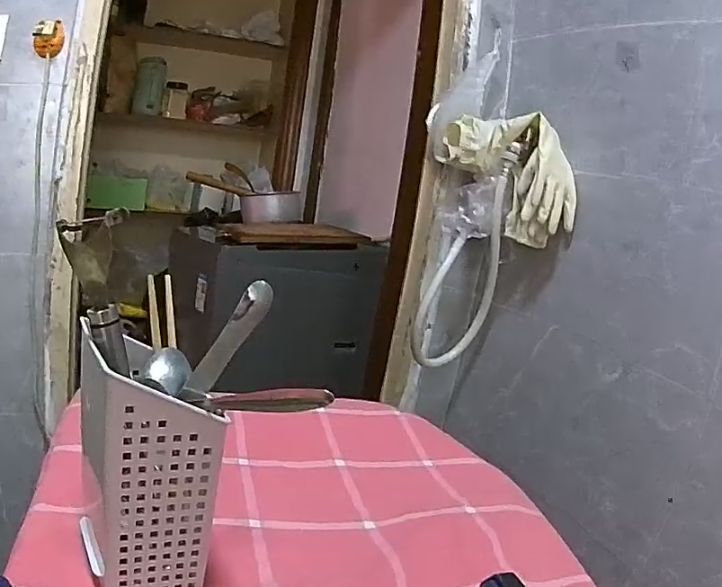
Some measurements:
Query: Please report the distance between the lens and the point at 545,445. Tell me briefly.
Result: Roughly 37.8 inches.
Query: Please compare the point at 145,431 and the point at 314,201 and say which is nearer to the camera. Tell me briefly.
Result: Going with the point at 145,431.
Query: Need to know if the point at 57,19 is further from the camera than the point at 507,253. Answer yes or no.
Result: No
